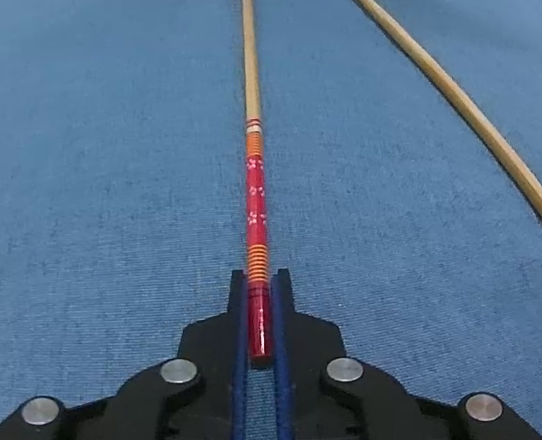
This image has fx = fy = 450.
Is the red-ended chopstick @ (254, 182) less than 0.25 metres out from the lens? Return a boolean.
true
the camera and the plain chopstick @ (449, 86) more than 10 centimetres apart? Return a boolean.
true
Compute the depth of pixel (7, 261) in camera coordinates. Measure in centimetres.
approx. 13.3 centimetres
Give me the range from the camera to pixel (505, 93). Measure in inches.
approx. 7.7 inches
